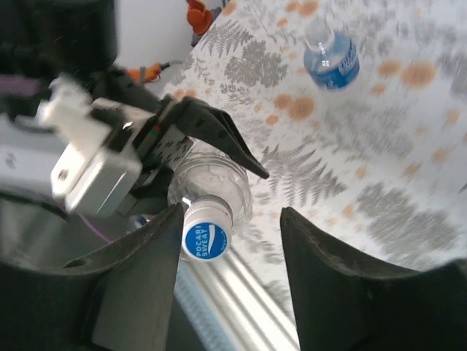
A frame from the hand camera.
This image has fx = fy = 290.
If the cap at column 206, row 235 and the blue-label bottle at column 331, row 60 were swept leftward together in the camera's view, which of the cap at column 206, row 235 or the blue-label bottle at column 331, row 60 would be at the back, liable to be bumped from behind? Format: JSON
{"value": "the blue-label bottle"}
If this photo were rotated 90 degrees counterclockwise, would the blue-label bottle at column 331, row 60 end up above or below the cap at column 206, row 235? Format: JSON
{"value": "above"}
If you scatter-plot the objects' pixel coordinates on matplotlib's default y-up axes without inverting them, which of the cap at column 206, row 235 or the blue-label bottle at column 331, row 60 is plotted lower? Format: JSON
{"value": "the blue-label bottle"}
